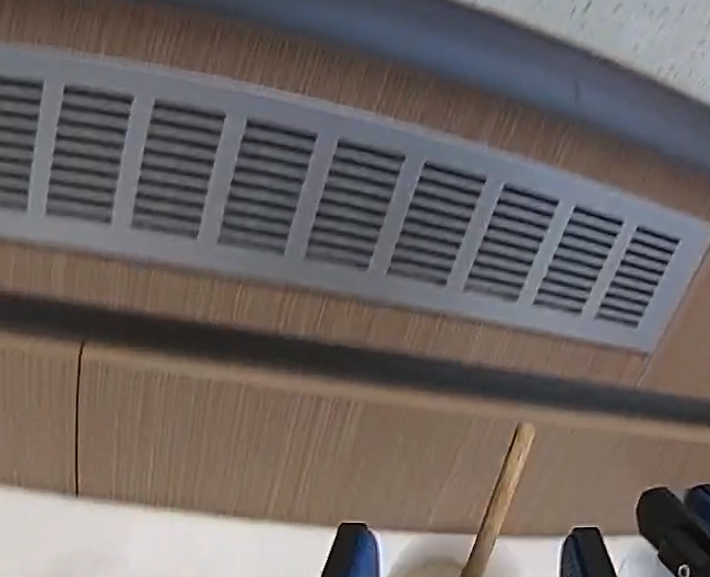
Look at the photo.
Seen from the camera, pixel (168, 193) lies at a depth of 27.0 cm.
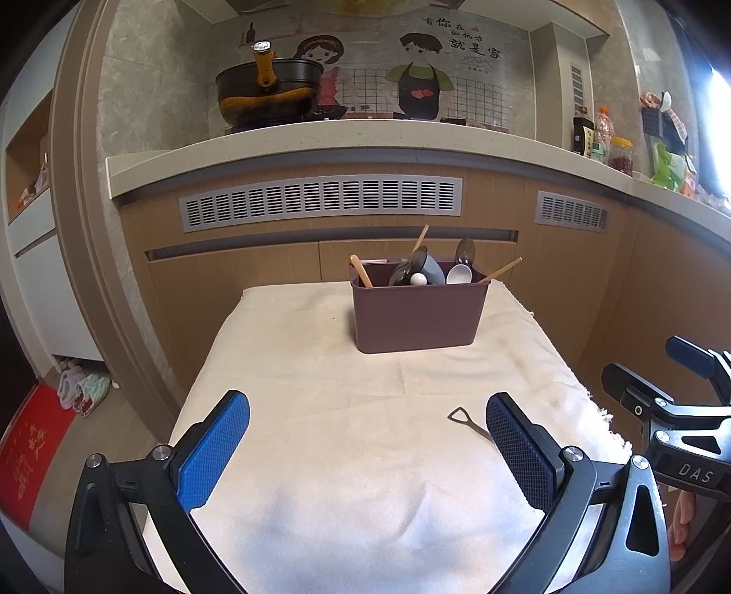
Seen from the camera, pixel (463, 399) lies at a depth of 31.4 cm.
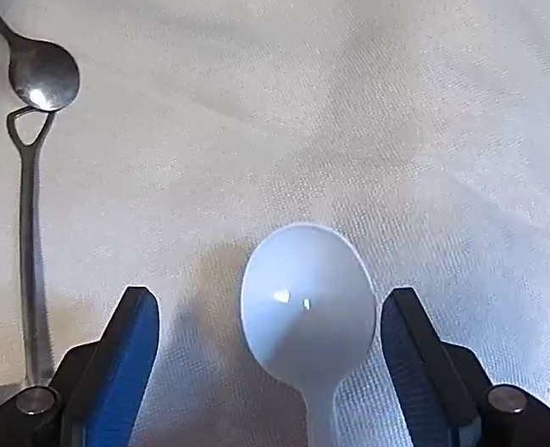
Seen from the camera, the white plastic rice spoon at (310, 309) lies at a depth of 13.8 cm.
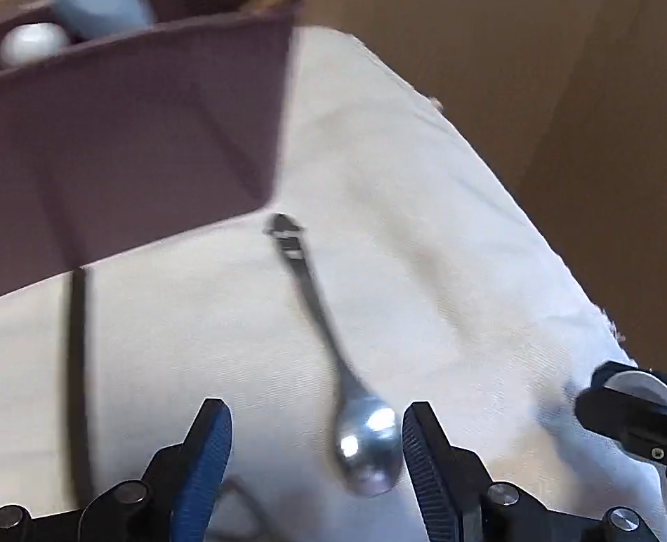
Seen from the camera, the long dark utensil at (76, 368) lies at a depth of 14.8 cm.
